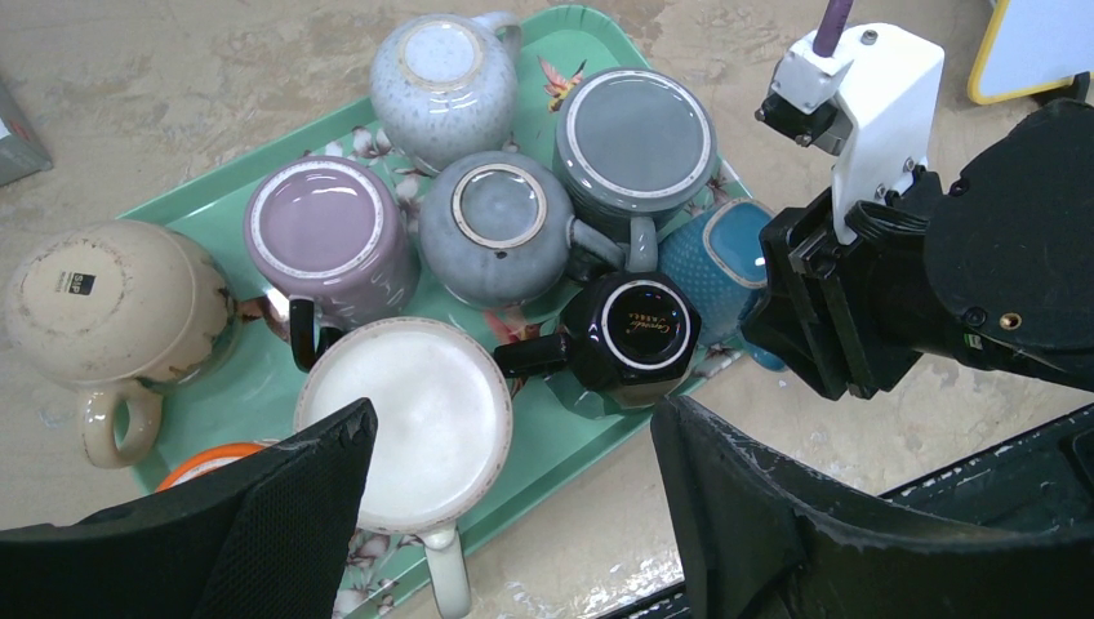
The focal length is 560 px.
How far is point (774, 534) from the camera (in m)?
0.08
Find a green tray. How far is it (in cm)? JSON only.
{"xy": [234, 409], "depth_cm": 35.4}
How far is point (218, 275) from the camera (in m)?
0.32
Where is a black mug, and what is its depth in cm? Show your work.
Pixel: (625, 338)
Endpoints: (571, 301), (643, 406)
Size in the image = sqrt((643 - 571)^2 + (406 - 301)^2) = 127 px
Physical size: about 6.9 cm
Depth = focal length * physical size / size in the image = 560 * 6.9 / 127 = 30.4 cm
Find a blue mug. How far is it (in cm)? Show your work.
Pixel: (708, 254)
Endpoints: (700, 214), (749, 302)
Size in the image = sqrt((749 - 700)^2 + (302 - 214)^2) = 101 px
Physical size: about 6.1 cm
Depth = focal length * physical size / size in the image = 560 * 6.1 / 101 = 33.8 cm
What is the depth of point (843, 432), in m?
0.40
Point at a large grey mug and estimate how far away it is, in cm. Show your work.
Pixel: (636, 142)
Endpoints: (588, 221), (672, 80)
Size in the image = sqrt((672 - 588)^2 + (221 - 80)^2) = 164 px
Physical size: about 10.5 cm
Depth = focal length * physical size / size in the image = 560 * 10.5 / 164 = 35.9 cm
